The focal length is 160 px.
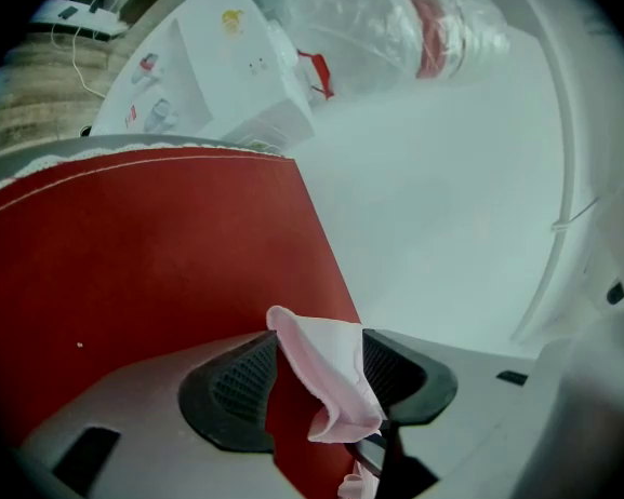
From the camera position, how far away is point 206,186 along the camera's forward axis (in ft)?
0.358

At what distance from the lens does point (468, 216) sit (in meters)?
0.437

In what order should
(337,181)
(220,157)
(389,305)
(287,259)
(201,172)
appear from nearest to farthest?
(201,172) → (220,157) → (287,259) → (337,181) → (389,305)

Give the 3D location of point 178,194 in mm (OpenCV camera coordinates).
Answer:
(-83, -34, 85)

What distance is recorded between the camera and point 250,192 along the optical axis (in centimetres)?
17.0

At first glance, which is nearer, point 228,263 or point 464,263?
point 228,263

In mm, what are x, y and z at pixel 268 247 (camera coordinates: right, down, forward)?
(-47, -2, 176)

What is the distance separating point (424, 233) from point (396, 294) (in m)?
0.282

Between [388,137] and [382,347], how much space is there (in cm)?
50.0

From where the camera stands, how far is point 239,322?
10.7 centimetres

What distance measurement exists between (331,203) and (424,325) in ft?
2.667

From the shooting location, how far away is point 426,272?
562 millimetres

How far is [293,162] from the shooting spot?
0.405 metres

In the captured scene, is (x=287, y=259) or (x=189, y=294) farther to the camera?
(x=287, y=259)

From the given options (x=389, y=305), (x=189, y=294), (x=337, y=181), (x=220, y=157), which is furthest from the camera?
(x=389, y=305)

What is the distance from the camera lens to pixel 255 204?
0.572 ft

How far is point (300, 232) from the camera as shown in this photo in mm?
297

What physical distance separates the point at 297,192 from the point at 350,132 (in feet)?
0.747

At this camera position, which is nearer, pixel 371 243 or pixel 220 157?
pixel 220 157

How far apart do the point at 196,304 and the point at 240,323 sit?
3.9 centimetres

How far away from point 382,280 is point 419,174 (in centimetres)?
39.6

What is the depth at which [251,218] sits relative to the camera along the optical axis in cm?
15.9

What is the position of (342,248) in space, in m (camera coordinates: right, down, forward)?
(0.102, -0.002, 0.543)
